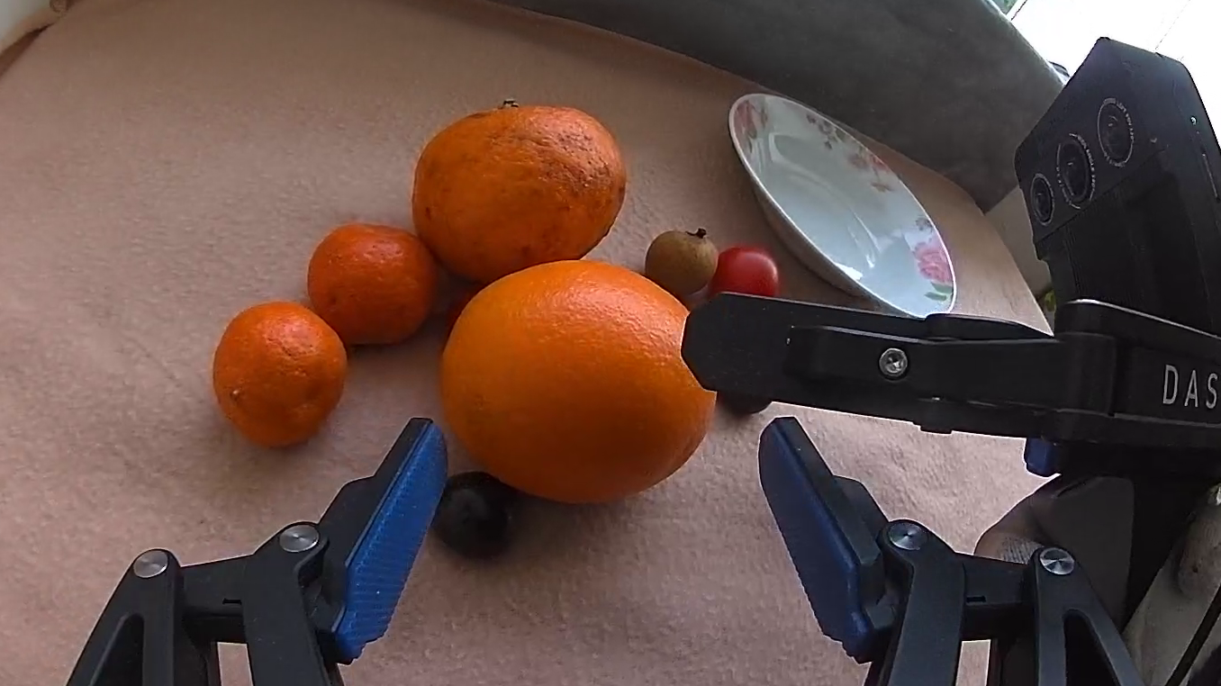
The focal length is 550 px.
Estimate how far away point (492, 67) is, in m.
0.28
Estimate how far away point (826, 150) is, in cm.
36.1
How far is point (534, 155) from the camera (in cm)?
15.2
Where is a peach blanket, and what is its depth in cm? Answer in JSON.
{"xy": [166, 152], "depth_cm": 16.0}
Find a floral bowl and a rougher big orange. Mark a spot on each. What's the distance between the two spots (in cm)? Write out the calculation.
Floral bowl: at (805, 170), depth ≈ 34.7 cm
Rougher big orange: at (519, 193), depth ≈ 15.1 cm
Difference across the image ≈ 16.5 cm
Depth difference = 34.7 - 15.1 = 19.6 cm
Distance = sqrt(difference across the image^2 + depth difference^2) = sqrt(16.5^2 + 19.6^2) = 25.6 cm
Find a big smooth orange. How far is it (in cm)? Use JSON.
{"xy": [575, 382], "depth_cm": 12.0}
